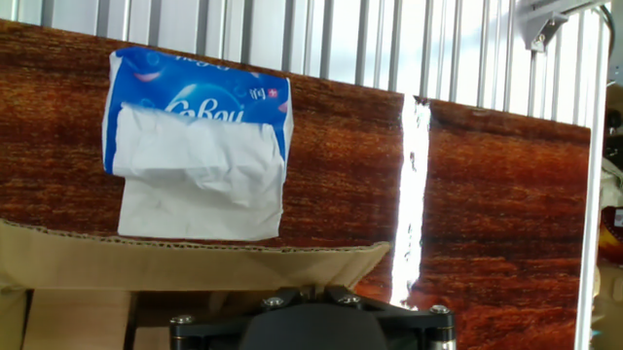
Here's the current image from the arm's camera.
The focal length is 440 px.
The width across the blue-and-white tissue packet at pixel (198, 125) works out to 141mm.
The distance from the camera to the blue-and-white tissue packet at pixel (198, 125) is 344mm.
